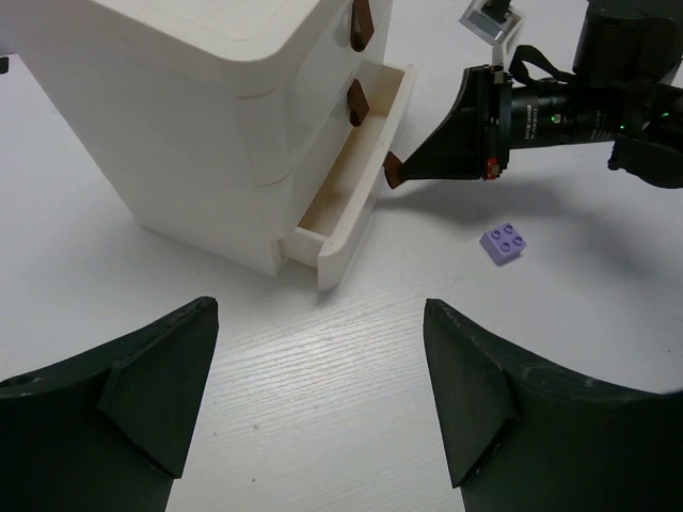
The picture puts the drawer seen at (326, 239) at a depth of 36 centimetres.
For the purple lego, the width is 4 centimetres.
